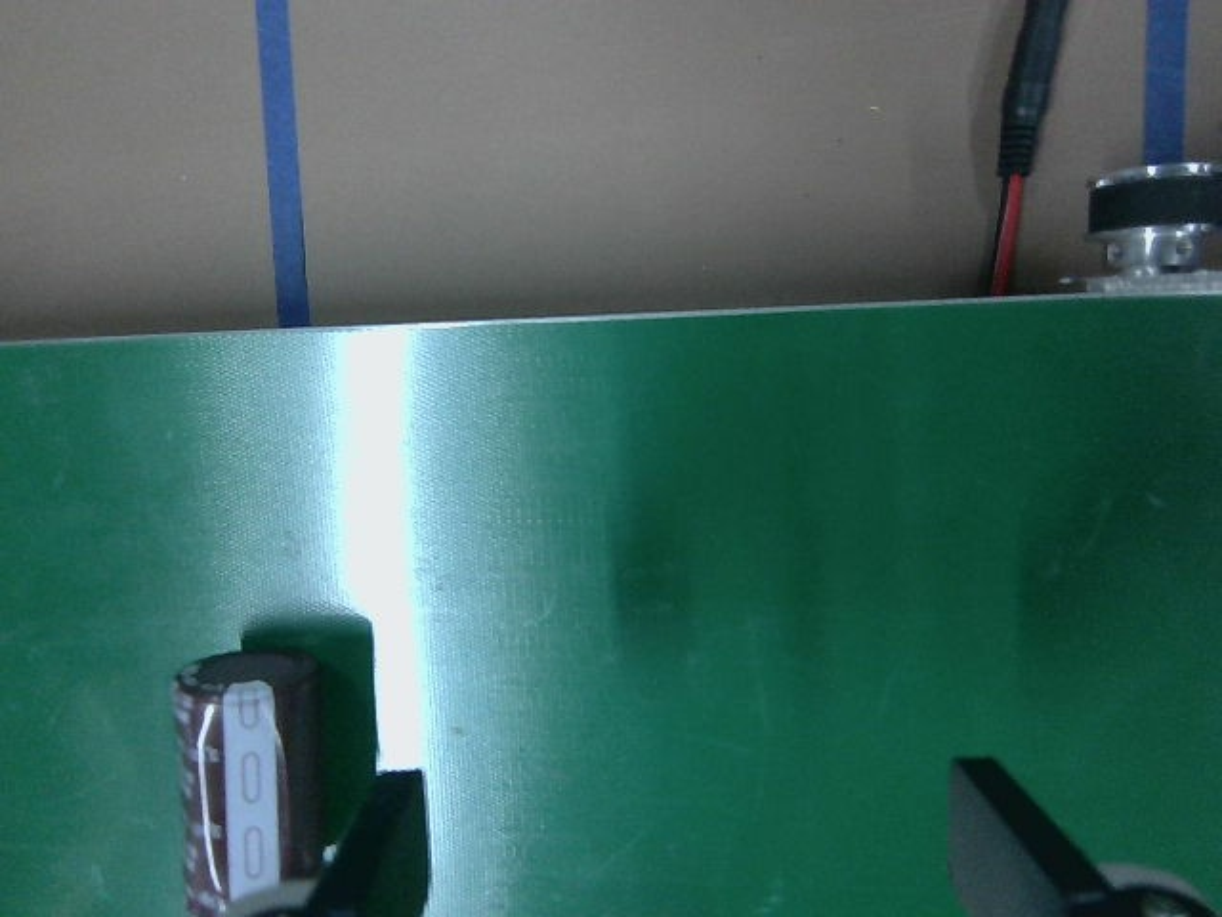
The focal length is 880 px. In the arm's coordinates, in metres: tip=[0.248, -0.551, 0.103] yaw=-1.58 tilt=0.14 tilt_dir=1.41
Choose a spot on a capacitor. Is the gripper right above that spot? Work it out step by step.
Capacitor: at (243, 705)
Going straight down, the gripper lands at: (694, 712)
Offset right in the image ≈ -0.097 m
Offset up in the image ≈ 0.004 m
Image right, in the arm's axes = (cos(yaw), sin(yaw)) = (cos(-1.58), sin(-1.58)) = (-0.009, -1.000)
Image up, in the arm's axes = (-sin(yaw), cos(yaw)) = (1.000, -0.009)
Move = offset right × image right + offset up × image up = -0.097 × (-0.009, -1.000) + 0.004 × (1.000, -0.009) = (0.005, 0.097) m
New position = tip + move = (0.248, -0.551) + (0.005, 0.097) = (0.253, -0.454) m
Distance to move = √(0.005² + 0.097²) = 0.097 m
Lined up (within 0.02 m)? 0.097 ≥ 0.02, so no
